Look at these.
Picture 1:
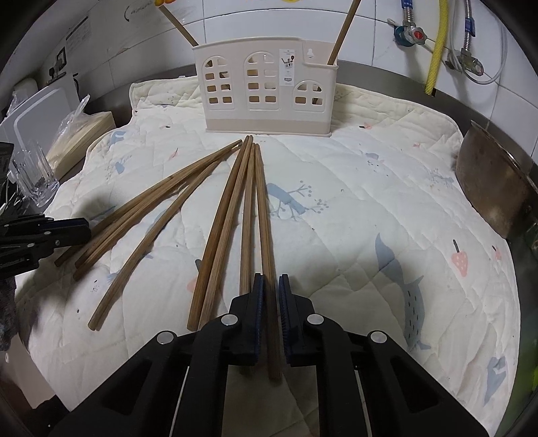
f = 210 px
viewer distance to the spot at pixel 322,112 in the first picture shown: 9.6 inches.
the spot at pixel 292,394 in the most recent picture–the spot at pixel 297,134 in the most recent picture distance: 11.4 inches.
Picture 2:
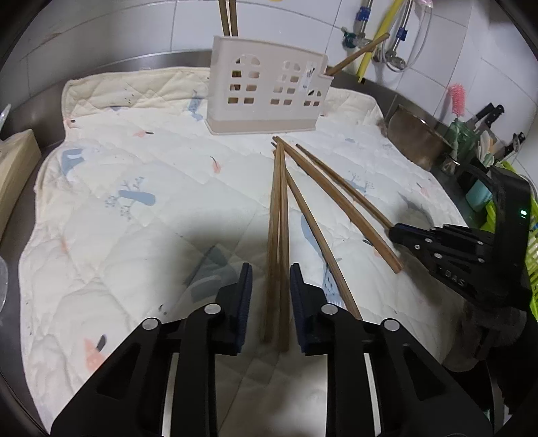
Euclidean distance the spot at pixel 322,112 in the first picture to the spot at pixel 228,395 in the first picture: 12.2 inches.
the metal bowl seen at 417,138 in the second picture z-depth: 13.4 inches.
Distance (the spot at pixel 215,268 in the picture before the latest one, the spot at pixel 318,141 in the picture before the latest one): 8.5 inches.
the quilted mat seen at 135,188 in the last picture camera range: 7.1 inches.
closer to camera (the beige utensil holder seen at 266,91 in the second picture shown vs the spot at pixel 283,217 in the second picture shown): The spot at pixel 283,217 in the second picture shown.
